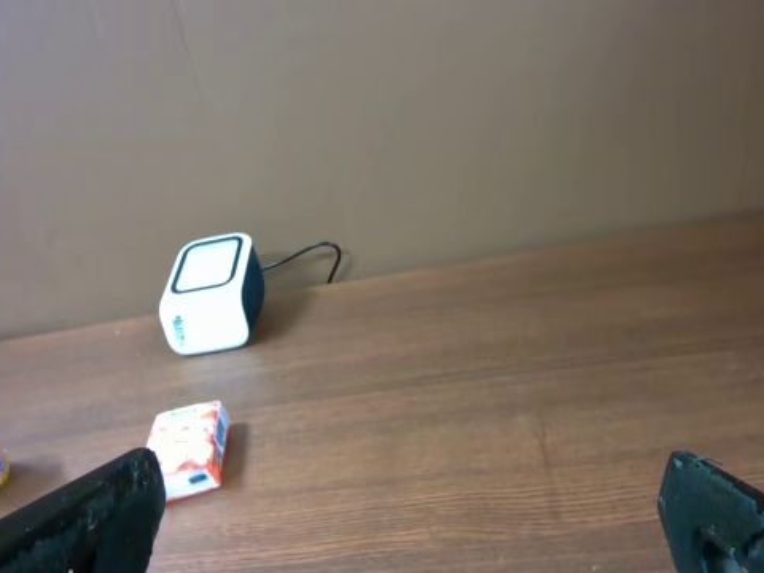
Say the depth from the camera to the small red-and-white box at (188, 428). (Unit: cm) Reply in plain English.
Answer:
The distance from the camera to the small red-and-white box at (188, 428) is 38cm.
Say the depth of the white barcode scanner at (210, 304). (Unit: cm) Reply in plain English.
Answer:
The distance from the camera to the white barcode scanner at (210, 304) is 52cm.
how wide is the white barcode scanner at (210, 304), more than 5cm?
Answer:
yes
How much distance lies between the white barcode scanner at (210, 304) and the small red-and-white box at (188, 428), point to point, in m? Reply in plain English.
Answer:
Going straight from the white barcode scanner at (210, 304) to the small red-and-white box at (188, 428) covers 0.17m.
